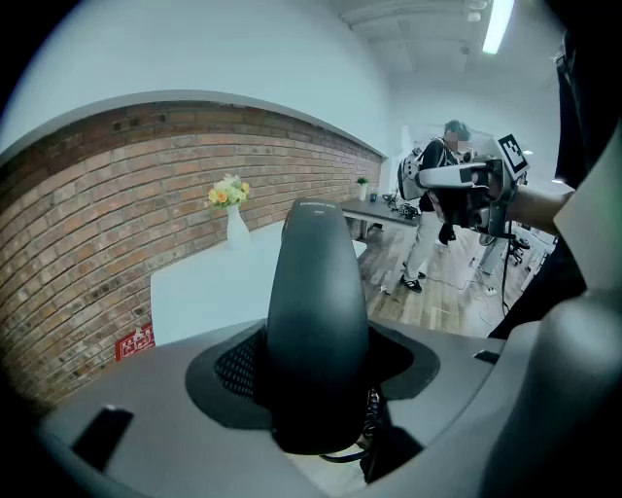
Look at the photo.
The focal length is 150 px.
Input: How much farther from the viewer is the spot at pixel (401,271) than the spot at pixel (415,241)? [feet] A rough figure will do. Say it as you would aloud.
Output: one foot
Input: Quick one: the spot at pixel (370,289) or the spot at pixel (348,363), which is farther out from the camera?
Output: the spot at pixel (370,289)
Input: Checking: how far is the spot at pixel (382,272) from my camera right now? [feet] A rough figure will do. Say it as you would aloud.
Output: five feet
